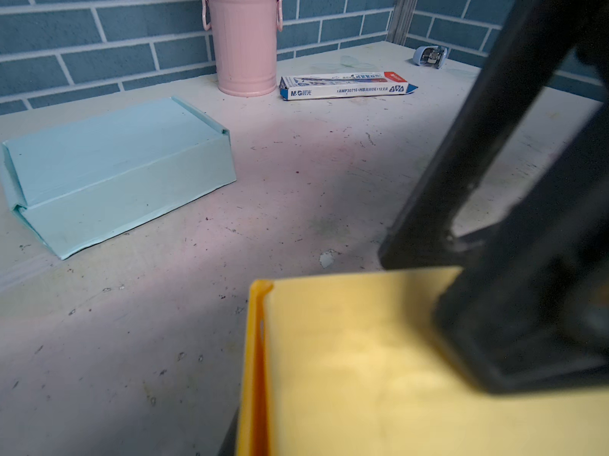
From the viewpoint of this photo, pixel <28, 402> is 11 cm away.
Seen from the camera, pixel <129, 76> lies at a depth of 40 cm.
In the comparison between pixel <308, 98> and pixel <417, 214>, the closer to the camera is pixel <417, 214>.
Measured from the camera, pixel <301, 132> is 32 cm away.
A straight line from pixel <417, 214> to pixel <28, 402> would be 19 cm long.
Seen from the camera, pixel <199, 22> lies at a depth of 42 cm.
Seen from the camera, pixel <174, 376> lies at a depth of 12 cm.
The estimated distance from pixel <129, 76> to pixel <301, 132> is 31 cm.
